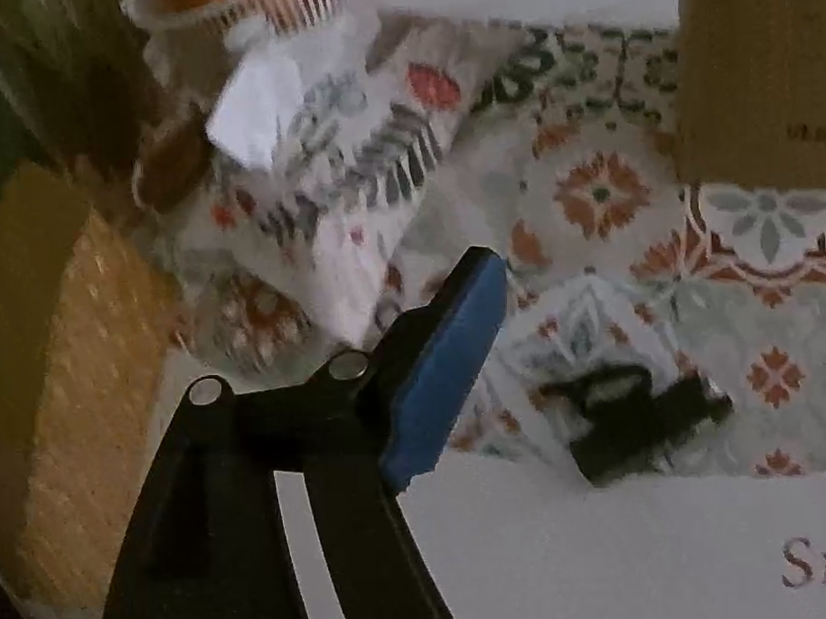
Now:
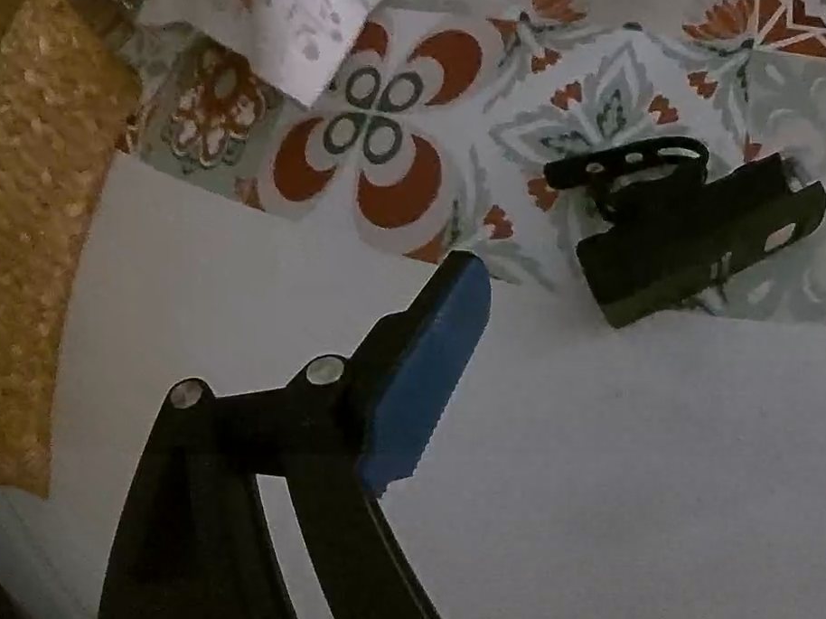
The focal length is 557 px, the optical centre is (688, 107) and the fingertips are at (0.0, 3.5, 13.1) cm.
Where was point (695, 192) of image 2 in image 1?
[643, 404]
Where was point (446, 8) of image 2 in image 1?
[444, 252]
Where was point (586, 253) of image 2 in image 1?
[574, 446]
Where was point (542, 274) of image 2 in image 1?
[543, 455]
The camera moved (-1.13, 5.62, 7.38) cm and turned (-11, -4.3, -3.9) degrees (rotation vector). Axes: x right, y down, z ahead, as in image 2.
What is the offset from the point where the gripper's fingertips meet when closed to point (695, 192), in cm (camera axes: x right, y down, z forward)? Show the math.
In image 1: (643, 404)
Lens distortion: too large to triangulate
Depth ≈ 15.0 cm
Right of the camera = (x - centre x) × depth / focal length = (695 - 688) × 15.0 / 557 = 0.2 cm
Down from the camera = (y - centre y) × depth / focal length = (192 - 107) × 15.0 / 557 = 2.3 cm
Offset = (right, down, depth) - fingertips = (0.2, 2.3, 15.0) - (0.0, 3.5, 13.1) = (0.2, -1.2, 1.9) cm
Would closing now pinch that exact spot? no
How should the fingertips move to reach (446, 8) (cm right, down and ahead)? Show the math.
In image 1: (444, 252)
Lens distortion: too large to triangulate
Depth ≈ 21.1 cm
Right of the camera ≈ -9.9 cm
Down from the camera ≈ -4.1 cm
Offset = (right, down, depth) - fingertips = (-9.9, -4.1, 21.1) - (0.0, 3.5, 13.1) = (-9.9, -7.6, 8.0) cm
Would closing now pinch that exact spot? no
